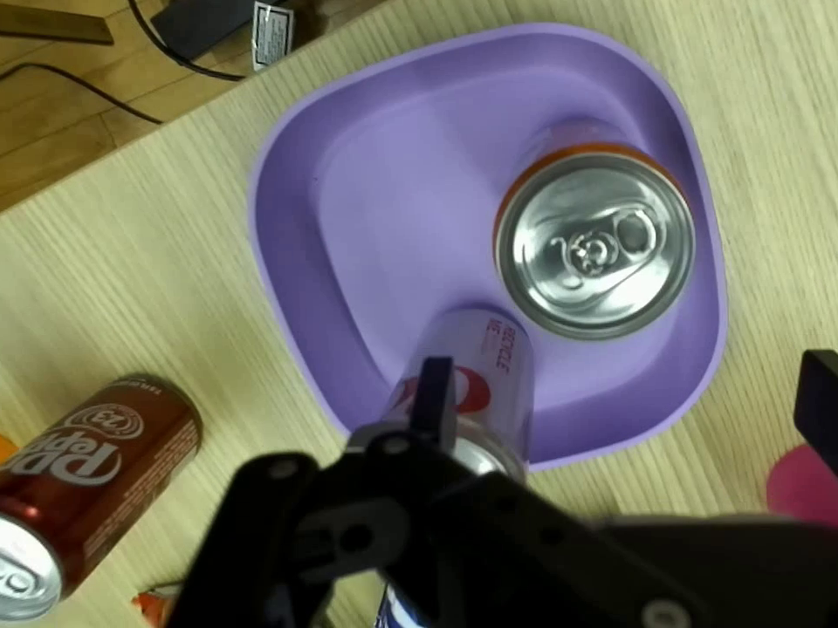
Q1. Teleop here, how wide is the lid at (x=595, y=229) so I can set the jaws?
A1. roughly 5.3 centimetres

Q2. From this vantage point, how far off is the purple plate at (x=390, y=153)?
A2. roughly 27.3 centimetres

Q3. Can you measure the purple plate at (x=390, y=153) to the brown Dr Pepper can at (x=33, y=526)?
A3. roughly 19.5 centimetres

